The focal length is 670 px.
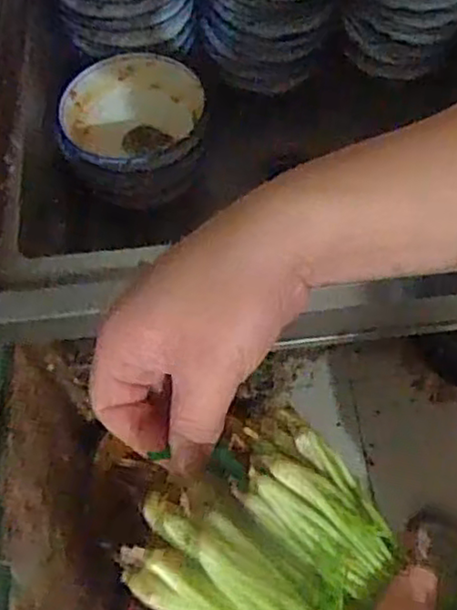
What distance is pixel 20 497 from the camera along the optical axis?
844mm

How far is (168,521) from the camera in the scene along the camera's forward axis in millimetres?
274

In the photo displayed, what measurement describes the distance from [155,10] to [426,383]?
33.55 inches

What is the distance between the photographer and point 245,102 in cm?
108.4

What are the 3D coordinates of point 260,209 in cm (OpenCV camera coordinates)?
(1.5, -4.1, 28.6)

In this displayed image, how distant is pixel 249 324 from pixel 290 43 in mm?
821

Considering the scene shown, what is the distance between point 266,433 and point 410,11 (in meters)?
0.855

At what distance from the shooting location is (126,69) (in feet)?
3.155

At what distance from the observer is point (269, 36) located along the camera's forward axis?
38.78 inches

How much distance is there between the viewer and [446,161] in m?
0.289

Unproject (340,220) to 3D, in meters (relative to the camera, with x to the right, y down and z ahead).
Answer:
(0.050, -0.037, 0.288)

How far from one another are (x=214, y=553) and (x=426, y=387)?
3.750 ft

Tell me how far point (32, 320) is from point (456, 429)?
0.937m

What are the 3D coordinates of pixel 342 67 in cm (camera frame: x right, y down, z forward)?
(18.4, -37.5, 103.8)

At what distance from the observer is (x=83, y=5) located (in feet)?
3.031

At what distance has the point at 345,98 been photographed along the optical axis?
1074 mm

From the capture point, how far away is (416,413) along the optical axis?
1.323m

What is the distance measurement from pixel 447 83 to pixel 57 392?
762 millimetres
